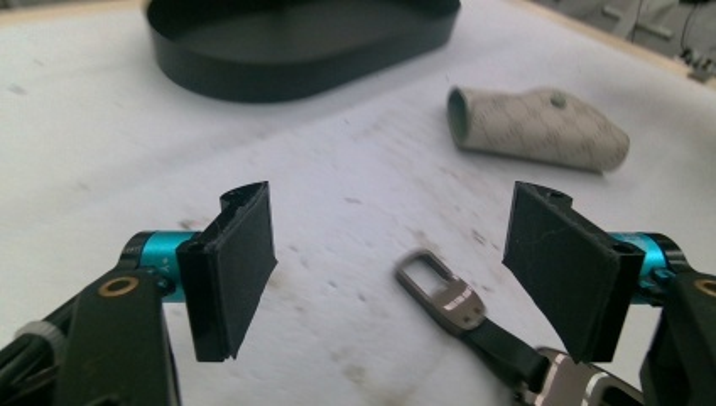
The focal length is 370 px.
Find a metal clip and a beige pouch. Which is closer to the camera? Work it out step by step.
Metal clip: pixel (453, 305), depth: about 15.9 cm
Beige pouch: pixel (537, 124), depth: about 22.8 cm
Comparison: 15.9 < 22.8
Closer to the camera: metal clip
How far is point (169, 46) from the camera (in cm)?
22.5
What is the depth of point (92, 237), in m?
0.16
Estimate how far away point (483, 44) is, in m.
0.37
